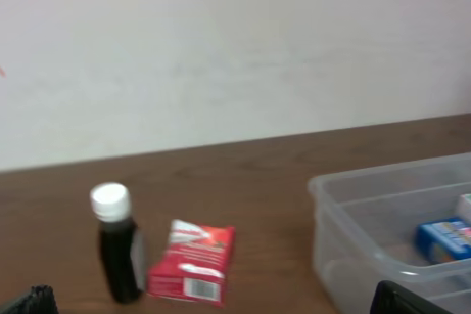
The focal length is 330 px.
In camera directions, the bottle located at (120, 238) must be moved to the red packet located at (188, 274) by 0.06 m right, 0.04 m down and 0.02 m forward.
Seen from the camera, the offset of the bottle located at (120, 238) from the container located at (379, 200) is 0.25 m left, 0.03 m down and 0.05 m back.
